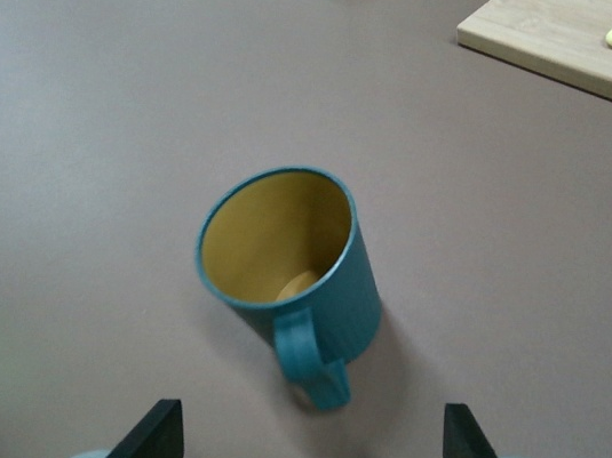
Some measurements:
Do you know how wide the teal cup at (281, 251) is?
About 6.8cm, judging by the image.

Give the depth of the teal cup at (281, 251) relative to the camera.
Around 27.9cm.

